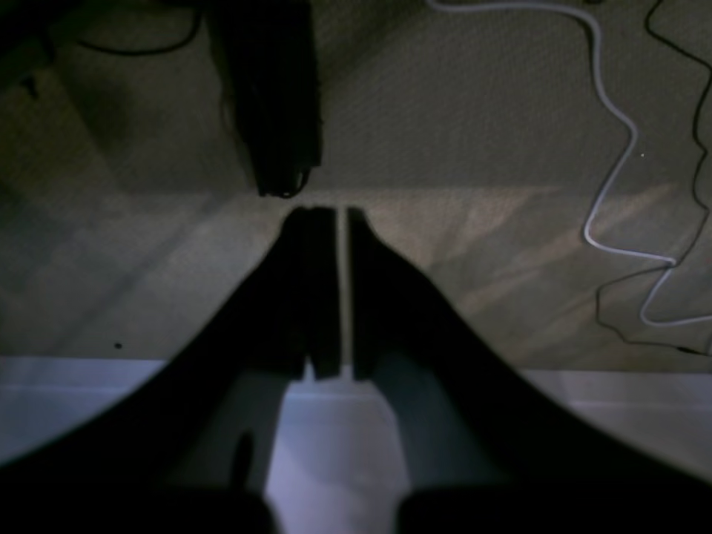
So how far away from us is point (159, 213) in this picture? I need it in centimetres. 74.8
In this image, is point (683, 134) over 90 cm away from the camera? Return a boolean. false
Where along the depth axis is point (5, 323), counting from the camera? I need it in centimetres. 98.8
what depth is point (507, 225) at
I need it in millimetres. 770
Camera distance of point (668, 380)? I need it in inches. 45.8
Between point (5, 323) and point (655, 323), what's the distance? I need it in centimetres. 161.0
